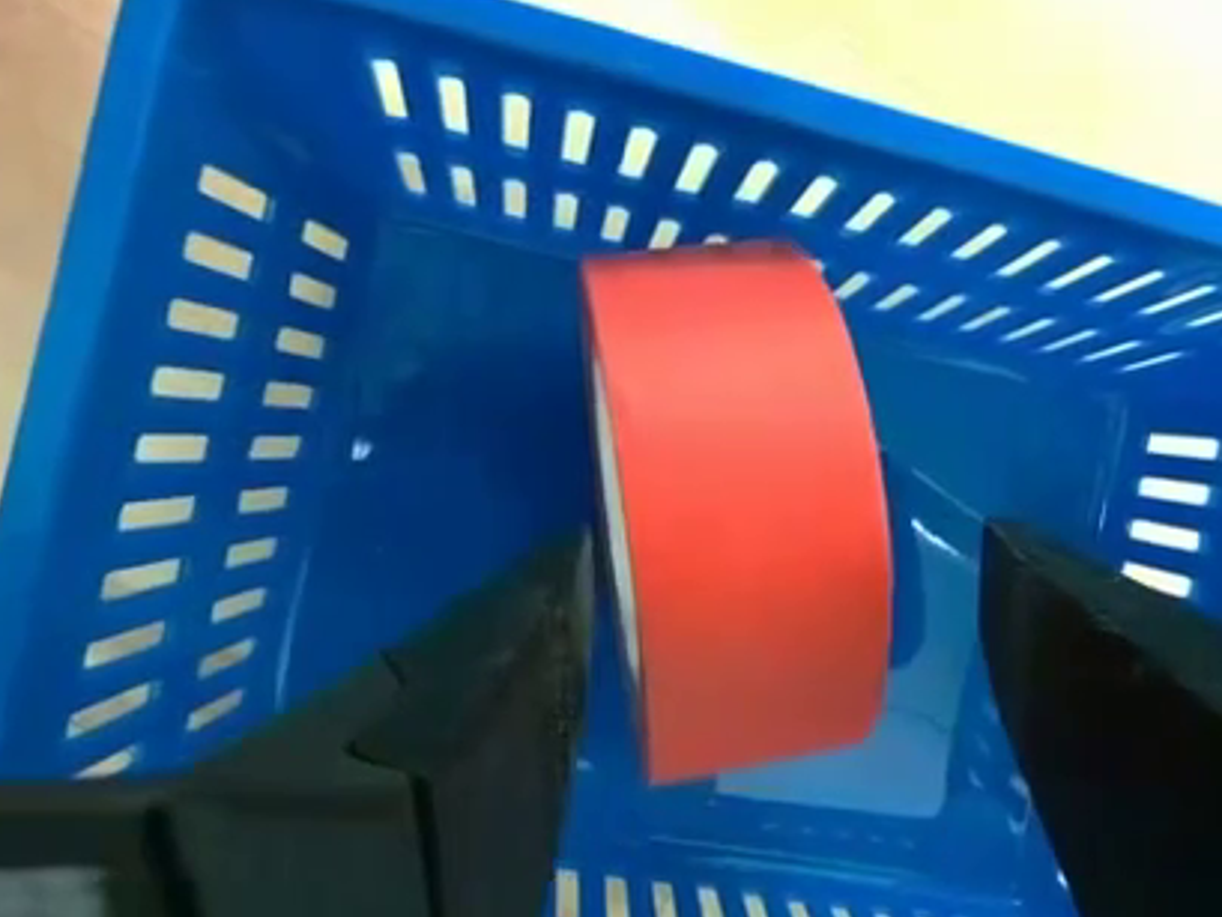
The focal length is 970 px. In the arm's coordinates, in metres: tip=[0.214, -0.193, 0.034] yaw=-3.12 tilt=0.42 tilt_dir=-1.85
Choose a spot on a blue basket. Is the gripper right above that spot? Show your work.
Blue basket: pixel (1175, 380)
Spot straight below the gripper: (745, 542)
Offset right in the picture ~ 0.068 m
Offset up in the picture ~ 0.027 m
Picture right, in the arm's axes = (cos(yaw), sin(yaw)) = (cos(-3.12), sin(-3.12)) = (-1.000, -0.022)
Picture up, in the arm's axes = (-sin(yaw), cos(yaw)) = (0.022, -1.000)
Move = offset right * picture right + offset up * picture up = 0.068 * (-1.000, -0.022) + 0.027 * (0.022, -1.000) = (-0.067, -0.028) m
Target = tip + move = (0.214, -0.193) + (-0.067, -0.028) = (0.147, -0.221) m
Distance to move = sqrt((-0.067)**2 + (-0.028)**2) = 0.073 m
Lined up (within 0.02 m)? 0.073 >= 0.02, so no
